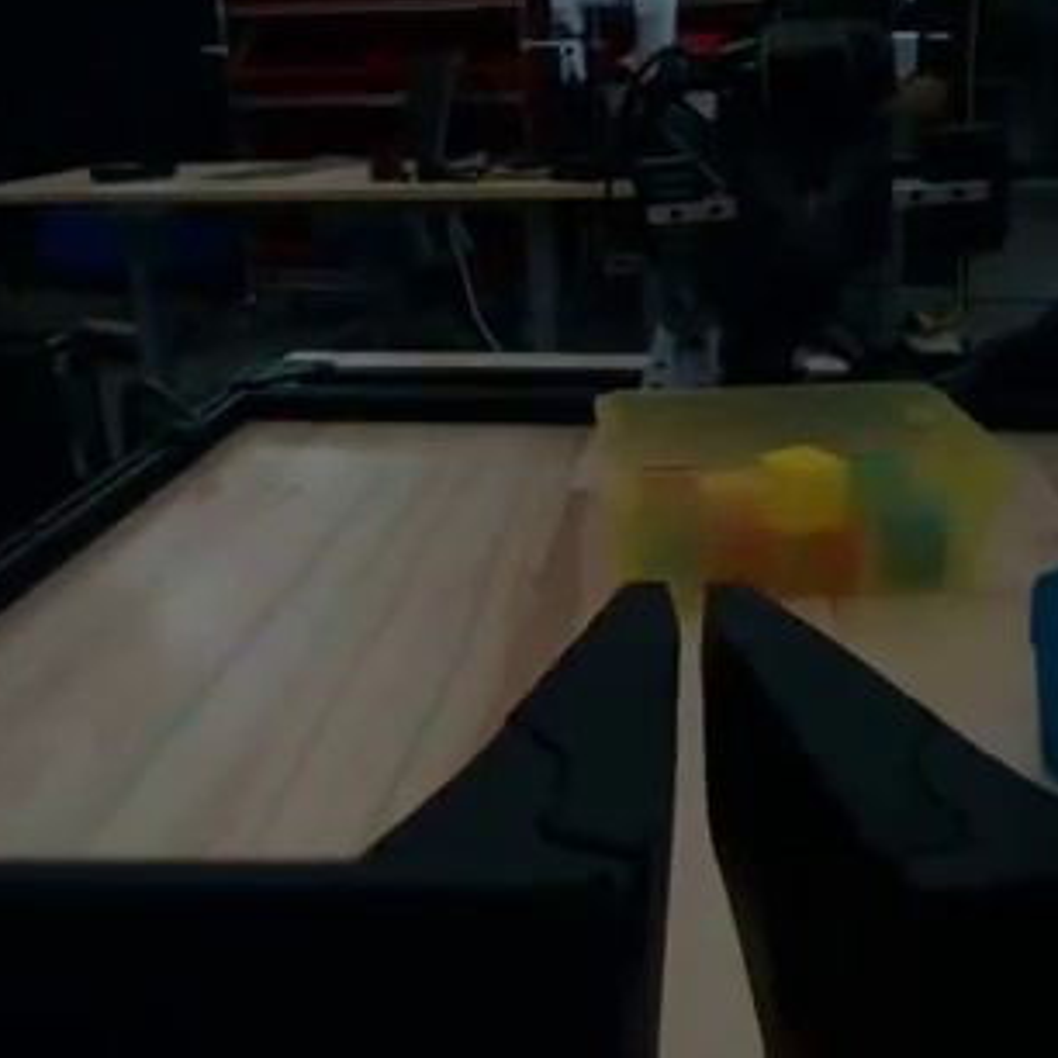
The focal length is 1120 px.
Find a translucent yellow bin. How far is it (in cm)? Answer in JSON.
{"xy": [814, 489], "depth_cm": 51.3}
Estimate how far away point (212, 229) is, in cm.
364.0
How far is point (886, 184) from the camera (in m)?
0.544
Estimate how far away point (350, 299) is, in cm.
365.9
